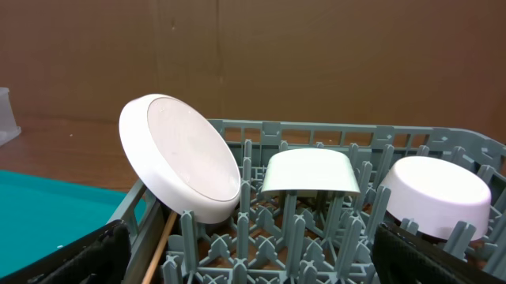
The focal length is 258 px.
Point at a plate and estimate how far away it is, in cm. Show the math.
Location: (186, 158)
Edge pixels: (132, 100), (229, 216)
Span in pixels = √((229 - 132)² + (216 - 100)²) = 151 px
Real span ≈ 17.2 cm
Distance from the camera = focal length · real span / span in pixels = 258 · 17.2 / 151 = 29.4 cm
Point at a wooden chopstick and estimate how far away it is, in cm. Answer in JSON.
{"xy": [162, 241], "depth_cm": 28.7}
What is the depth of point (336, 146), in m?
0.45
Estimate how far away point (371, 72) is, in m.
0.56
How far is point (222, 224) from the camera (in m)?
0.34
